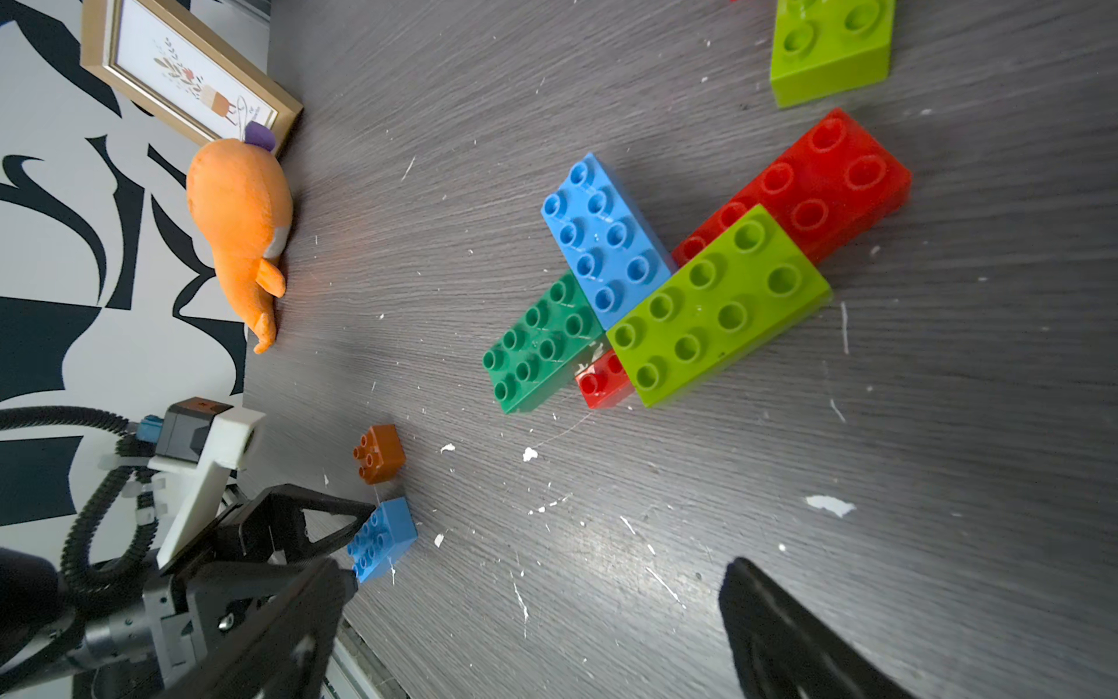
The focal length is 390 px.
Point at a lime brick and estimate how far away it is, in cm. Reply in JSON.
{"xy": [751, 287], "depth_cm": 12.1}
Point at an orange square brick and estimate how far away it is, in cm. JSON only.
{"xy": [378, 452], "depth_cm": 30.3}
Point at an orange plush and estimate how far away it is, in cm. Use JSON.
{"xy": [239, 195], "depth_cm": 43.4}
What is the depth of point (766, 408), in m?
0.149
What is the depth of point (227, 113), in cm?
49.3
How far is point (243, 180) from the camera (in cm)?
43.3
